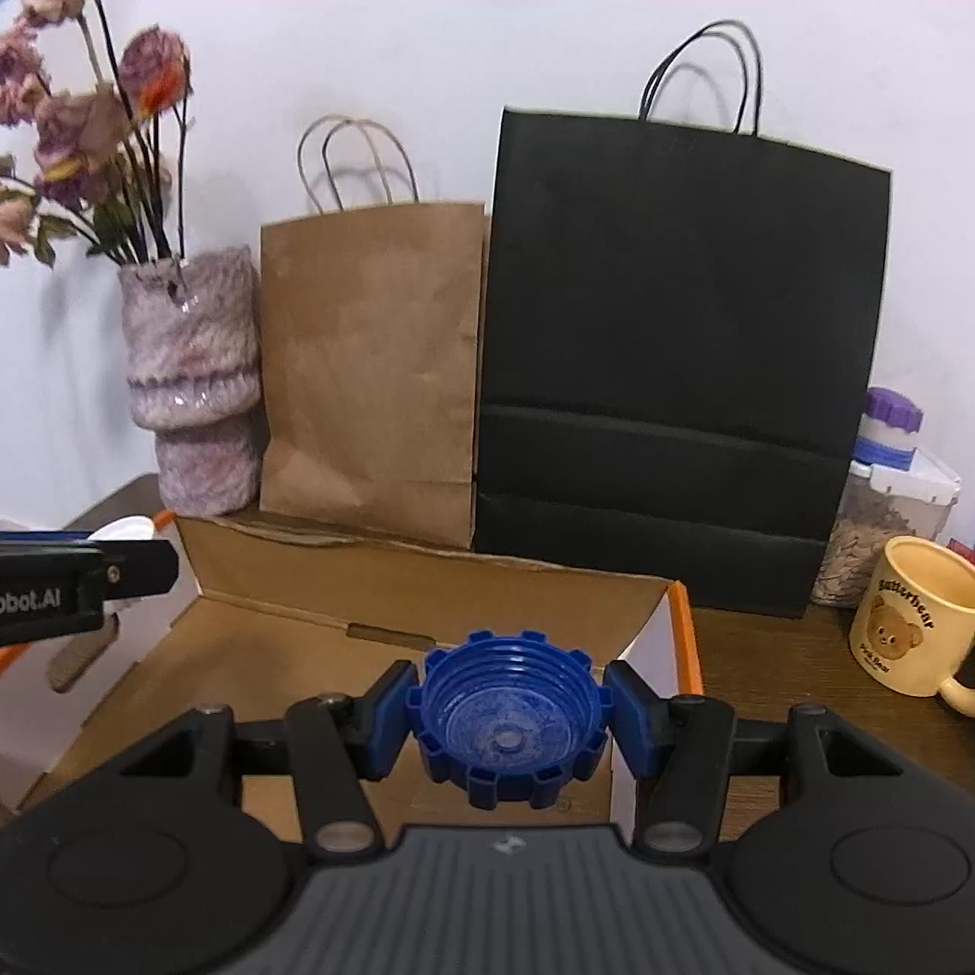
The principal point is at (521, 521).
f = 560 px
Input: What are the camera-frame x, y, z coordinates of the yellow mug, in meters? The axes are x right, y down, z forward.
Output: (0.258, 0.038, 0.274)
Input: The camera defines the axes x right, y down, z forward. What's the position of the white lid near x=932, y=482 relative to it in meters?
Output: (0.298, -0.042, 0.312)
